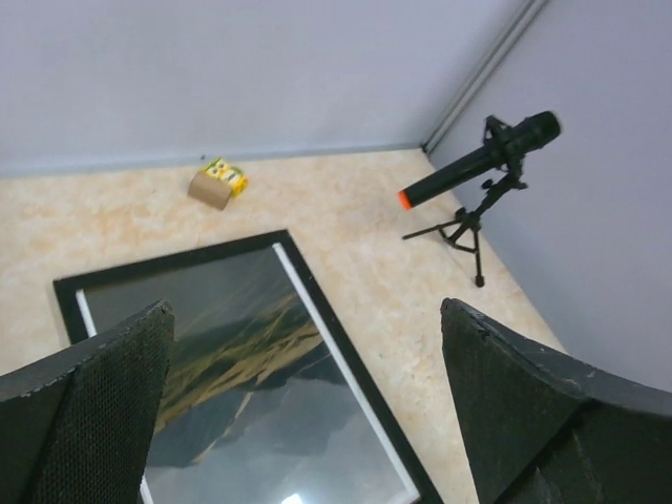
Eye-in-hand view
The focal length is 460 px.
### What's the camera's distance to the spot at pixel (x=410, y=120), in millimetres?
987 mm

### What's the camera's distance to the spot at pixel (x=390, y=396), in millimetres?
642 mm

### What's the camera's distance to the spot at pixel (x=591, y=222), in millimetres?
837 mm

### What's the camera's distance to the spot at pixel (x=552, y=369), in millimetres?
90 mm

